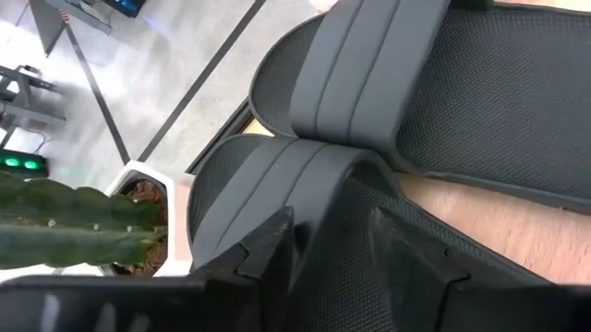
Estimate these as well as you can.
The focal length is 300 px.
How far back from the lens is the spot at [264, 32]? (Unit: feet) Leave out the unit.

5.4

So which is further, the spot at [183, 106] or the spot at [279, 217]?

spot at [183, 106]

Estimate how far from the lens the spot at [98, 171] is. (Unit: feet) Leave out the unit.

7.0

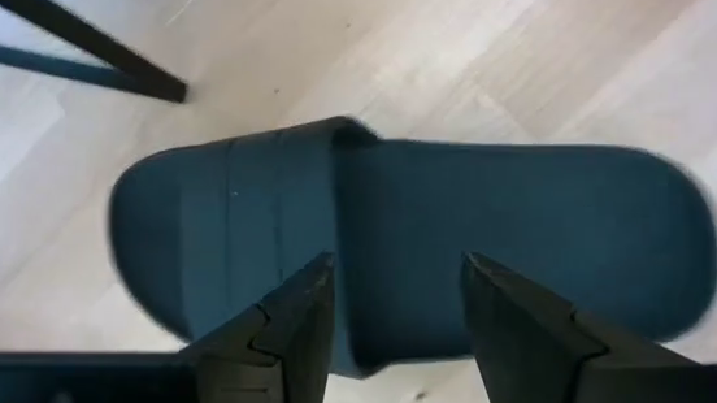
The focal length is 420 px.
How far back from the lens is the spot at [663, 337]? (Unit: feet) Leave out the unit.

0.5

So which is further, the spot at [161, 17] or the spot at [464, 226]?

spot at [161, 17]

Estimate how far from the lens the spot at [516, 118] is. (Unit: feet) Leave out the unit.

0.6

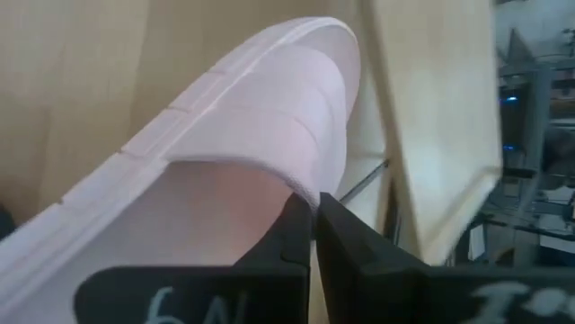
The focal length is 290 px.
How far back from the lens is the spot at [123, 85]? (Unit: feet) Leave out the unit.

0.7

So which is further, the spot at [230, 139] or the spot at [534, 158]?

spot at [534, 158]

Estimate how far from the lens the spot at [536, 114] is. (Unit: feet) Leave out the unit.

7.4

